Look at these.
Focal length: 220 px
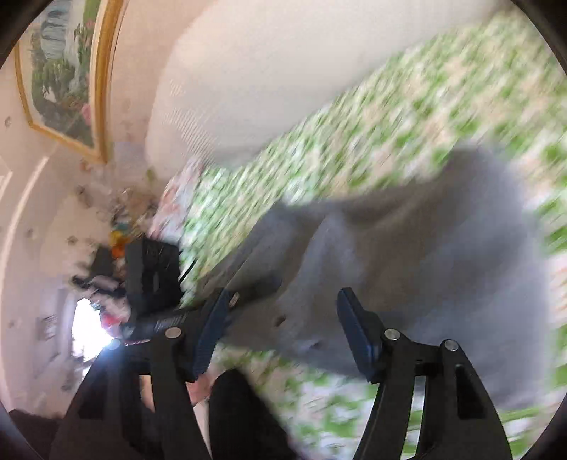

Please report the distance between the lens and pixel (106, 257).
About 79.3 inches
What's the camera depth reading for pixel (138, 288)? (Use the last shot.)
About 6.2 inches
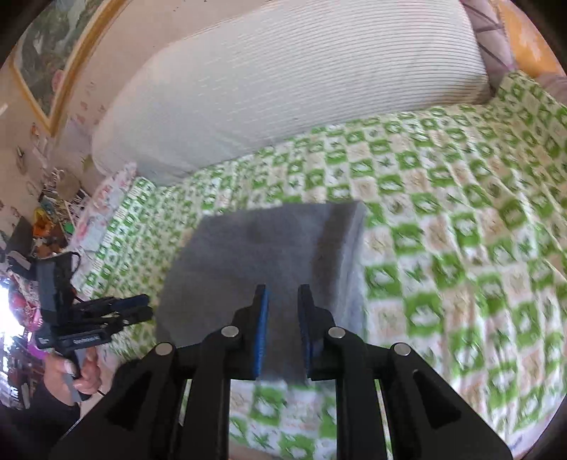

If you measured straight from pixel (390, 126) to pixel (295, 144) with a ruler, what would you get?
About 8.0 inches
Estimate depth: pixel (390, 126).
About 13.0 inches
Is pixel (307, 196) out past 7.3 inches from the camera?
Yes
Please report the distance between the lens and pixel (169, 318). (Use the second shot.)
About 11.0 inches
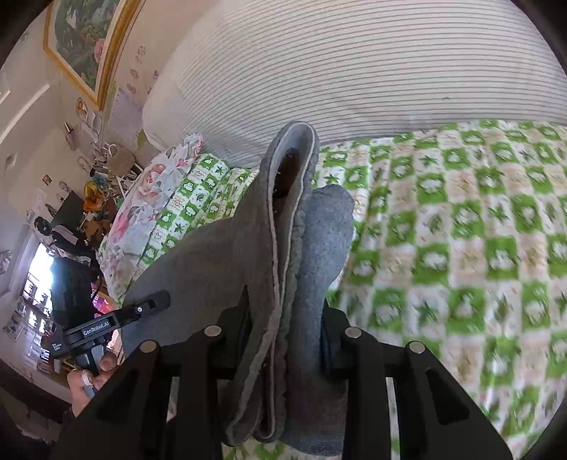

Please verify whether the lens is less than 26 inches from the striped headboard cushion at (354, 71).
Yes
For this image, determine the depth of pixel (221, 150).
About 22.7 inches
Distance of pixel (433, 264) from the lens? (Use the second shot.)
About 7.2 inches
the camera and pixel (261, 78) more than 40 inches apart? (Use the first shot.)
No
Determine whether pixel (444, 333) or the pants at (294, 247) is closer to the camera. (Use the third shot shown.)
The pants at (294, 247)
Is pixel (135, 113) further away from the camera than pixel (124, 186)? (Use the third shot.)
No
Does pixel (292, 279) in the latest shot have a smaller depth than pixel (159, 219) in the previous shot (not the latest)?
Yes
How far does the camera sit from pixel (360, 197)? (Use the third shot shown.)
About 11.1 inches
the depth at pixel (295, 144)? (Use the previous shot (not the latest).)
About 17.4 inches
